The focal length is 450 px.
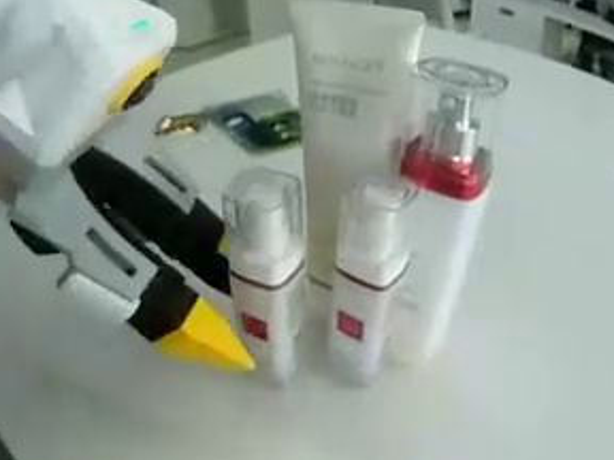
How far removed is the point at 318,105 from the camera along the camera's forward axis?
0.670 feet

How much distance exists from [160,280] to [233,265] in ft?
0.103

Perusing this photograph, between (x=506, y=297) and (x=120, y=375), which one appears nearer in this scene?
(x=120, y=375)

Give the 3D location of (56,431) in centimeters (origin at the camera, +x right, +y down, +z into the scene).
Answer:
(-14.0, 11.1, 20.8)

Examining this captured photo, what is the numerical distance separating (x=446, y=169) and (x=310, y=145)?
2.73 inches

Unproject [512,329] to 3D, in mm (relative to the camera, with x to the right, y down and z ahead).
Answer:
(140, 62, 278)

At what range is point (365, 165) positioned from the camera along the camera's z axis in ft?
0.684

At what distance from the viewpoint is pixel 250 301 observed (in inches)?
7.72

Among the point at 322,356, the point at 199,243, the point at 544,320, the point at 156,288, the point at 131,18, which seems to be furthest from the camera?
the point at 544,320

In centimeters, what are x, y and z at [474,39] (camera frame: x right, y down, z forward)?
(41.7, -47.6, 99.7)

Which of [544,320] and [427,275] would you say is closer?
[427,275]

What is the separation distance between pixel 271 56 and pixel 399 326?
0.661 metres

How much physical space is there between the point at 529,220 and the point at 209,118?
380 mm

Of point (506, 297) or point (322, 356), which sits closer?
point (322, 356)

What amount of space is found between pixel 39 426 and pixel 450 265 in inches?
9.42

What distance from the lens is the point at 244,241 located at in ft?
0.596

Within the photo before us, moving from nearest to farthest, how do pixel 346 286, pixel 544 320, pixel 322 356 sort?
pixel 346 286 → pixel 322 356 → pixel 544 320

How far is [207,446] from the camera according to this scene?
0.210 m

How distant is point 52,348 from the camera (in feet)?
0.842

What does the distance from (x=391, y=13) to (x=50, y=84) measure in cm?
13.3

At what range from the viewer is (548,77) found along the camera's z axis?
0.789 m

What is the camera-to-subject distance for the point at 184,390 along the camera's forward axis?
237 millimetres

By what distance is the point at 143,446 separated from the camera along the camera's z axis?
207mm
